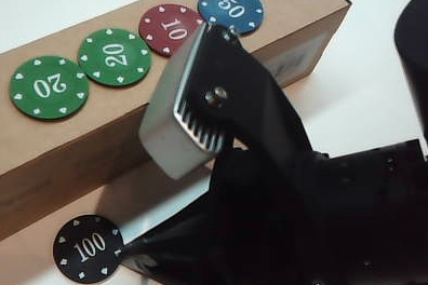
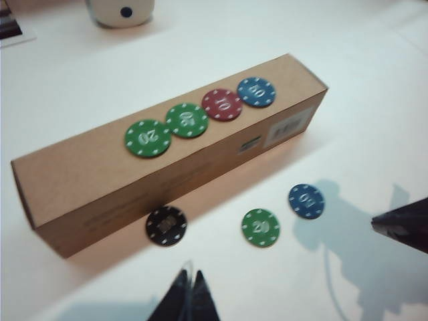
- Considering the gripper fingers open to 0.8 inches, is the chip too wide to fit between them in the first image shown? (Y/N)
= Y
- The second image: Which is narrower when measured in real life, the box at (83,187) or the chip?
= chip
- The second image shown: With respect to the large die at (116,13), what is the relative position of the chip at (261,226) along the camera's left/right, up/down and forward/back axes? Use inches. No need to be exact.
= 7 right, 10 down and 4 back
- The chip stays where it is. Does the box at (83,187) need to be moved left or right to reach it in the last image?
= right
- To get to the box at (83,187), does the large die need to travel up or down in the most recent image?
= down
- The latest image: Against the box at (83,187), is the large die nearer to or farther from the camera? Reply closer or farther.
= farther
